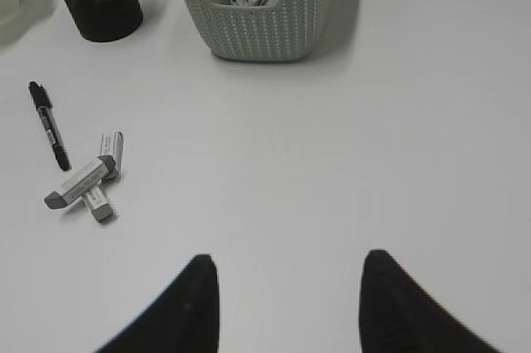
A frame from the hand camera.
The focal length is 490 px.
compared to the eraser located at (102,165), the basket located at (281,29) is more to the right in this shot.
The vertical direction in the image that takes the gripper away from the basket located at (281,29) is down.
